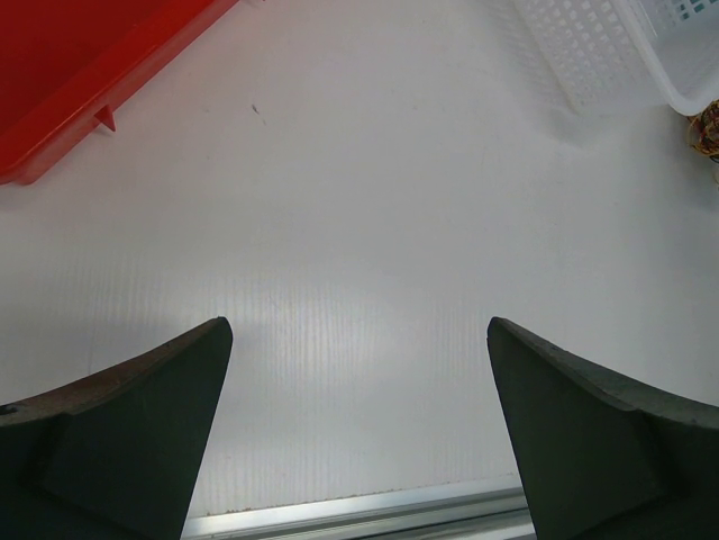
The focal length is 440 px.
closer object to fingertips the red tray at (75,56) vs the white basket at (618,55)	the red tray
